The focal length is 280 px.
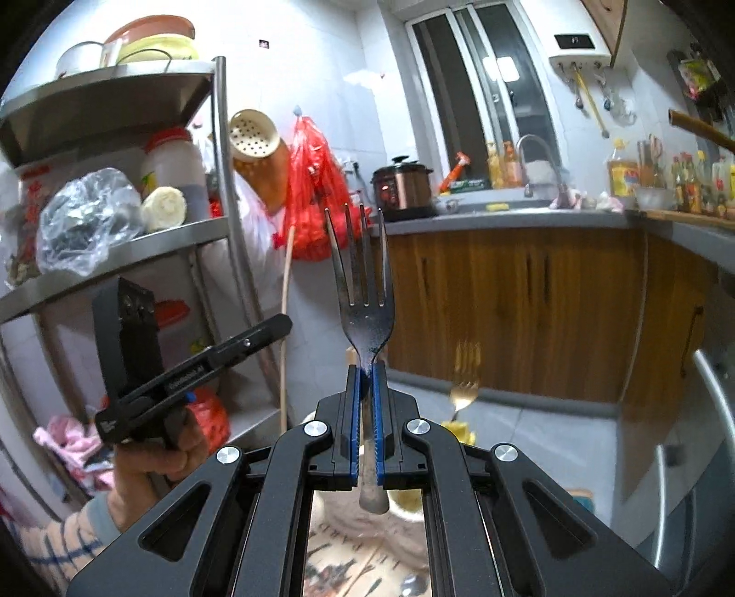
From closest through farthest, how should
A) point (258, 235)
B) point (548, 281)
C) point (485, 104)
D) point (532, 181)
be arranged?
point (258, 235)
point (548, 281)
point (532, 181)
point (485, 104)

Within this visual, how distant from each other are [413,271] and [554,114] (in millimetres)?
1220

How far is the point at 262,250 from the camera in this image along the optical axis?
73.6cm

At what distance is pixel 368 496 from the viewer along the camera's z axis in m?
0.10

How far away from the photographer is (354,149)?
127.4 centimetres

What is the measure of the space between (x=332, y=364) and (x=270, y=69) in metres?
1.38

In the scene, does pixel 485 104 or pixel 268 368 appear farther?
pixel 485 104

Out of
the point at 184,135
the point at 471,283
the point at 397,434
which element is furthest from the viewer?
the point at 471,283

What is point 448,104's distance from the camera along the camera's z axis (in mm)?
1377

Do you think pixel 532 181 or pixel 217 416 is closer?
pixel 217 416

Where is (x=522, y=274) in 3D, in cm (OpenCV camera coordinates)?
(52.7, -9.9, 86.1)

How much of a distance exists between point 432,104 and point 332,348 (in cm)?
157.6

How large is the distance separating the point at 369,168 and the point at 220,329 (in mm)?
1072

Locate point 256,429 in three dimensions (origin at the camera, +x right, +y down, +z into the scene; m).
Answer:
(-0.246, 0.278, 0.548)

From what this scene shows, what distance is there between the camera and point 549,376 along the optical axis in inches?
35.28

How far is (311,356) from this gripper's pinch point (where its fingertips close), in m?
1.08

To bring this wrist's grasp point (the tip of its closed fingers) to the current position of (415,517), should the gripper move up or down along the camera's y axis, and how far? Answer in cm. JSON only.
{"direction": "down", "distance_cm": 12.6}

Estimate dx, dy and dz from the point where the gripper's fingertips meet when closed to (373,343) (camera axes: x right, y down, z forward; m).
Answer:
(0.001, -0.018, 0.000)

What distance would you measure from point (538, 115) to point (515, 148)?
281 mm

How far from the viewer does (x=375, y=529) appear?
0.23 m

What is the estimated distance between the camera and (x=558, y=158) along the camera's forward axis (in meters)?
1.12

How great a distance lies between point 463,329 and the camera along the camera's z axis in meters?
1.08

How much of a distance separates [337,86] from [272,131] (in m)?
0.61

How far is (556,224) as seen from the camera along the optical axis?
71.5cm

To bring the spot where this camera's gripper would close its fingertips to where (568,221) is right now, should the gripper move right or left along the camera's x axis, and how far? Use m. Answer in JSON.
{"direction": "right", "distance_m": 0.616}

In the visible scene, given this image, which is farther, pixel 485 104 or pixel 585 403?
pixel 485 104

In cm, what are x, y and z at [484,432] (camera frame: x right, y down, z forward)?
(46.1, 51.1, 97.1)
